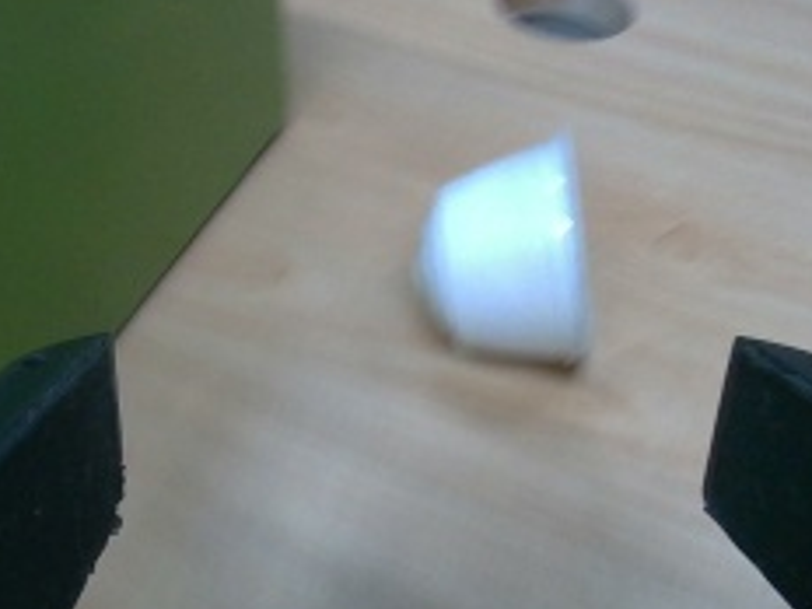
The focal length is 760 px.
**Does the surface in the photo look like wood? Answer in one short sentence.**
Yes, it looks like light-coloured wood.

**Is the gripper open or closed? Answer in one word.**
Open

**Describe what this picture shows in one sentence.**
A small white cup-shaped object lies on its side on a light wooden surface between two dark gripper fingers, with a green object at the upper left.

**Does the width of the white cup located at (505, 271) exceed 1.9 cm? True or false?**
True

